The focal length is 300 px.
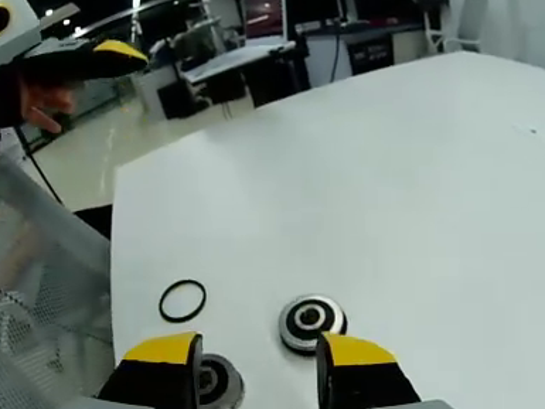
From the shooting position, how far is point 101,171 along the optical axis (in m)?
2.649

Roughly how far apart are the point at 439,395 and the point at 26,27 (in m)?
0.395

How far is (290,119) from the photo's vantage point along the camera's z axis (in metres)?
0.523

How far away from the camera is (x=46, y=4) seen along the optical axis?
2.616 metres

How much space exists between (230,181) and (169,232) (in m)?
0.107

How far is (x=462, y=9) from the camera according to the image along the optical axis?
1.508 meters

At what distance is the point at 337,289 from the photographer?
0.701ft

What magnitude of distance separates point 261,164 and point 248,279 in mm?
200

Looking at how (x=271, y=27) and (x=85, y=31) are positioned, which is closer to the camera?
(x=271, y=27)

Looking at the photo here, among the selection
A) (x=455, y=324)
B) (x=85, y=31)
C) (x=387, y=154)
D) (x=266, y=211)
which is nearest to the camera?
(x=455, y=324)

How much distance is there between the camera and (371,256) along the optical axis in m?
0.231

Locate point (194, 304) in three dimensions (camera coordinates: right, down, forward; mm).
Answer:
(-63, 83, 230)

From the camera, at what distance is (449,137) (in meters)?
0.355

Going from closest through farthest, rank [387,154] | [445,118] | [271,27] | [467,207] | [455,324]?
[455,324]
[467,207]
[387,154]
[445,118]
[271,27]

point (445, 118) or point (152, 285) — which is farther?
point (445, 118)

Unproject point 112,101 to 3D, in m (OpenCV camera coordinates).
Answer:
(-2.831, -1.809, 4.527)

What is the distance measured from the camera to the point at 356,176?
0.330 m

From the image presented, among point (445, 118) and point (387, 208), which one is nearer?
point (387, 208)

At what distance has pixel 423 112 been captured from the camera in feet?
1.445

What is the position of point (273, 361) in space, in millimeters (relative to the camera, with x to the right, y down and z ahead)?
(2, 102, 176)

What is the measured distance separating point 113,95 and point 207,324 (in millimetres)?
5473

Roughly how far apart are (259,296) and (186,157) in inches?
13.12

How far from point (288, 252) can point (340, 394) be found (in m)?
0.191
